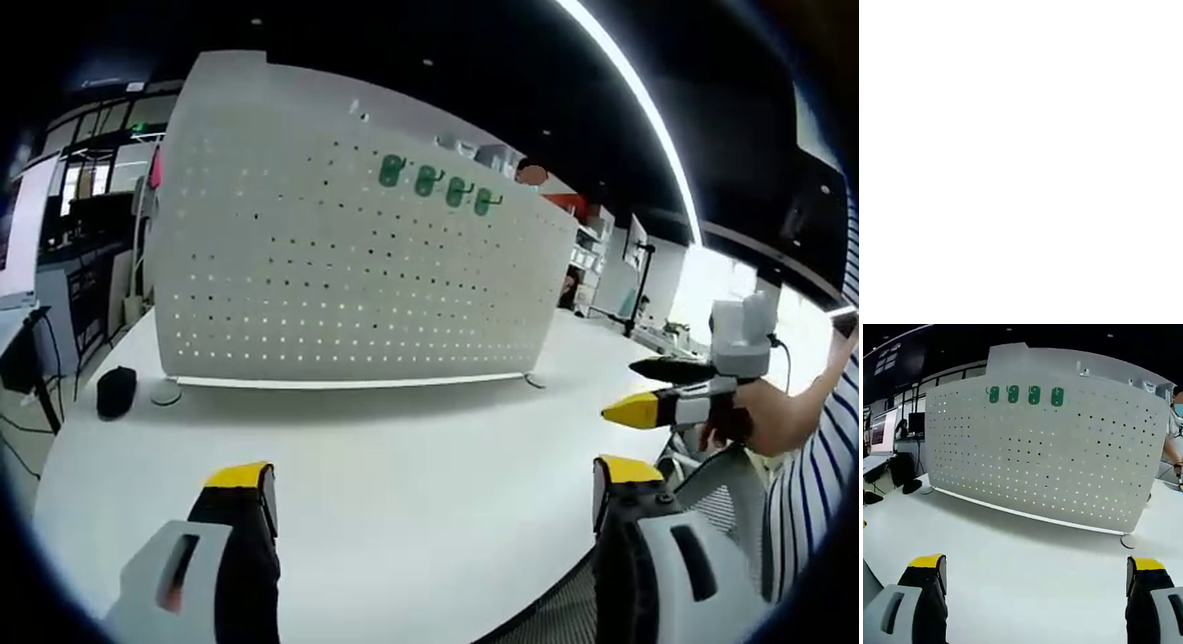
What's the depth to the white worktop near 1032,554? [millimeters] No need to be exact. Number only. 301
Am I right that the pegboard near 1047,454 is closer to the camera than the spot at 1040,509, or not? Yes
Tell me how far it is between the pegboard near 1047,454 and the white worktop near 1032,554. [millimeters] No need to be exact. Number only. 227
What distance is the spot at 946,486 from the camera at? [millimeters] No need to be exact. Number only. 501
